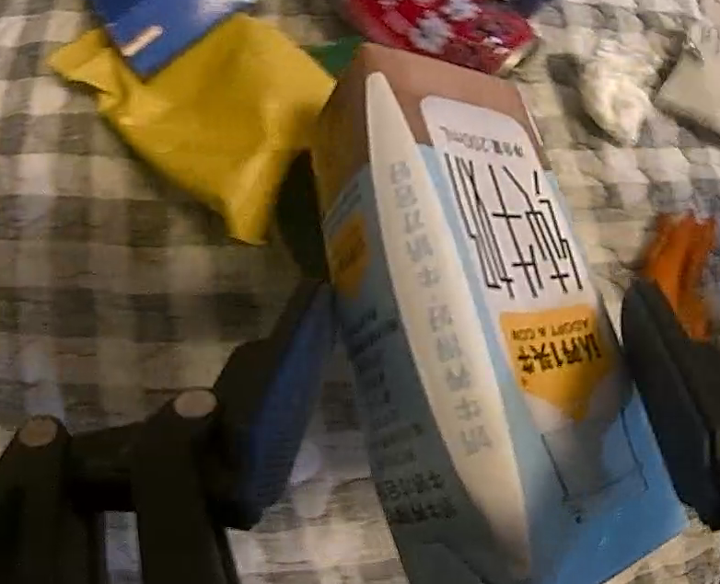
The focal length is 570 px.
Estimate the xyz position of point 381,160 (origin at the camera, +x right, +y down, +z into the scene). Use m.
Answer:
(0.004, -0.025, 0.105)

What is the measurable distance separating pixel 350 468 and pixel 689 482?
0.133m

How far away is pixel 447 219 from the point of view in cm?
10.0

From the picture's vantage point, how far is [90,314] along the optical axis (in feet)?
0.617

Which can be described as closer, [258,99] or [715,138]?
[258,99]

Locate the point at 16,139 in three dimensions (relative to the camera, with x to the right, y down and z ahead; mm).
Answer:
(-141, -50, 193)

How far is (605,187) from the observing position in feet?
0.724

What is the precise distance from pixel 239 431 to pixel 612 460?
61 mm

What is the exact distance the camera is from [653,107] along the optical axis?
0.231 metres

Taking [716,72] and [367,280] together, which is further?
[716,72]

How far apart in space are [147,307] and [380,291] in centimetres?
12.2

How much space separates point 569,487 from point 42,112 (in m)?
0.220

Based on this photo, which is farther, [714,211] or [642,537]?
[714,211]

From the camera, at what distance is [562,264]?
10.6 cm

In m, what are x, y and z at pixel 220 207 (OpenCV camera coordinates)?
(-0.040, -0.022, 0.156)

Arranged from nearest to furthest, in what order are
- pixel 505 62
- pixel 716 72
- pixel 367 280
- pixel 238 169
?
pixel 367 280
pixel 238 169
pixel 505 62
pixel 716 72

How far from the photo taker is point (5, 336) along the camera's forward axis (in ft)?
0.592

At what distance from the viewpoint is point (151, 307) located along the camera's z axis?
0.193 meters

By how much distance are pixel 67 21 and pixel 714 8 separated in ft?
1.161

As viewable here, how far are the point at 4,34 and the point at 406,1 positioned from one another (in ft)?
0.597

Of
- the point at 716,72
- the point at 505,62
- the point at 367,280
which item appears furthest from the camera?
the point at 716,72

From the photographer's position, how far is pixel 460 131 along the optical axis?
11.2 centimetres

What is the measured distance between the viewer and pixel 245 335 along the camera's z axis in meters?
0.196
